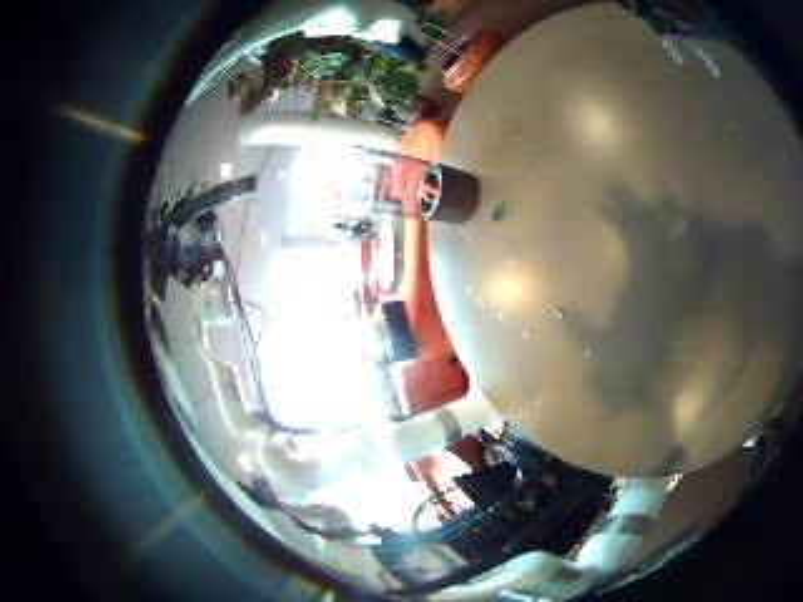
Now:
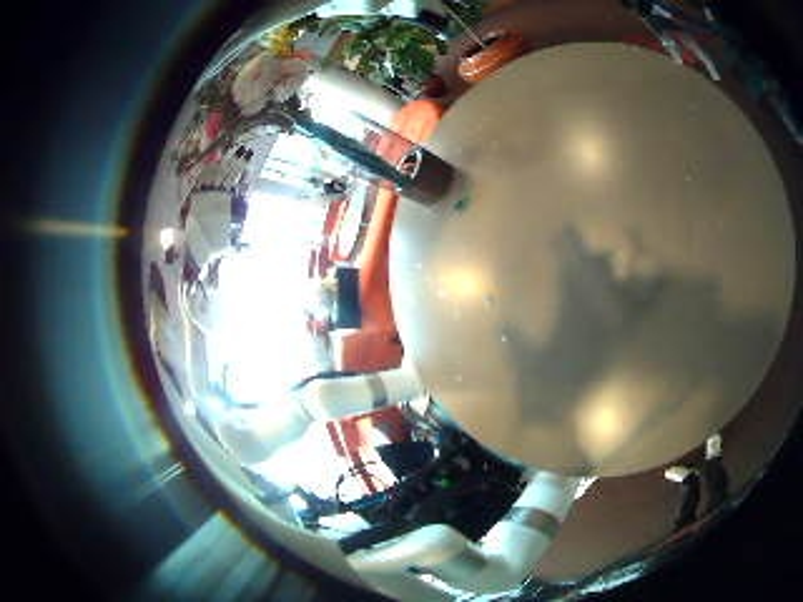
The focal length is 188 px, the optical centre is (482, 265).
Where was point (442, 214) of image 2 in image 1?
[479, 228]
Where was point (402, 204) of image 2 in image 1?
[434, 228]
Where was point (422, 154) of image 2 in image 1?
[441, 171]
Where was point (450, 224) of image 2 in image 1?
[489, 236]
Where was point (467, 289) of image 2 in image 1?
[527, 302]
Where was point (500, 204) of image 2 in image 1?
[541, 201]
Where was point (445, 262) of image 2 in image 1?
[494, 277]
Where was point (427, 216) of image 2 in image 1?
[464, 234]
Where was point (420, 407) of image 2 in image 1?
[495, 431]
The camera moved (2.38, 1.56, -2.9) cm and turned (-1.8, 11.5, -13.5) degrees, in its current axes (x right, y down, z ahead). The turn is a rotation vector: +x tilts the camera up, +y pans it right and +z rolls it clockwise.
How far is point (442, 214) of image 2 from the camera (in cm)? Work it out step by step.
Same point in image 1: (479, 228)
Lens distortion: small
With the camera's turn undone = (479, 228) rotated by (1.8, -11.5, 13.5) degrees = (451, 217)
Disparity in x = 451 - 442 = 9 px, too small to triangulate
Depth: about 39.6 cm
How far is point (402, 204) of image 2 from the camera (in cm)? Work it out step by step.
Same point in image 1: (434, 228)
Lens distortion: small
With the camera's turn undone = (434, 228) rotated by (1.8, -11.5, 13.5) degrees = (403, 203)
Disparity in x = 403 - 402 = 1 px, too small to triangulate
Depth: about 52.9 cm
